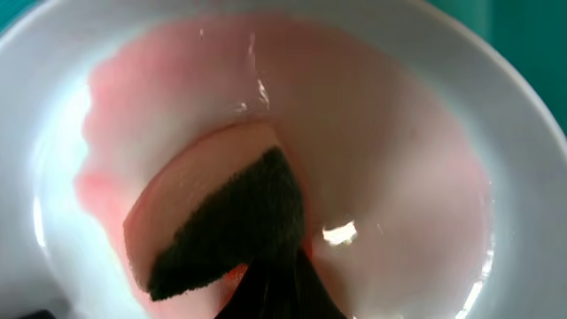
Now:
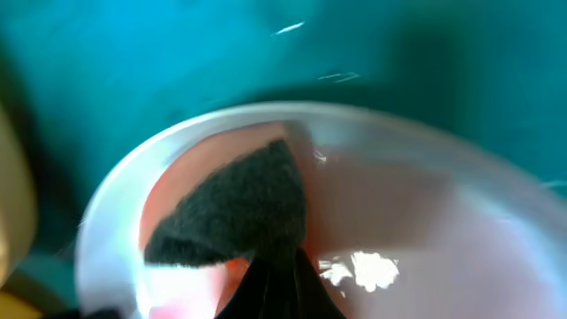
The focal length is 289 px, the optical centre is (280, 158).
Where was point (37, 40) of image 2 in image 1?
out of view
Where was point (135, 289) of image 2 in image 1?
[63, 287]
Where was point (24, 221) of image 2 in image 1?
out of view
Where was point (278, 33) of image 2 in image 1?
out of view
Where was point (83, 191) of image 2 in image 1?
out of view
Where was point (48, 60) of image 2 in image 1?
out of view
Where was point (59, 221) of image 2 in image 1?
out of view
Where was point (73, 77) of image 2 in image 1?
out of view
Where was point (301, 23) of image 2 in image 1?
out of view
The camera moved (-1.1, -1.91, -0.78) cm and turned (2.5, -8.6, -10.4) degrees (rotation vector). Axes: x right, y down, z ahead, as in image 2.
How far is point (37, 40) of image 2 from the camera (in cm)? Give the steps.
Same point in image 1: out of view, so can't triangulate
Depth ≈ 11.3 cm
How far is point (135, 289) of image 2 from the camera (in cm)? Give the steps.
Same point in image 1: (63, 287)
Lens distortion: small
Corrected for the turn = (63, 287) rotated by (-2.5, 8.6, 10.4) degrees = (103, 254)
Shift in y = 254 − 289 = -35 px
Pixels from centre = 254 − 158 = 96 px
Depth = (focal length × move down − pixels from centre × move ahead) / shift = (289 × (-1.91) − 96 × (-0.78)) / (-35) = (-551.99 − (-74.88)) / (-35) = -477.11 / (-35) = 13.6 cm
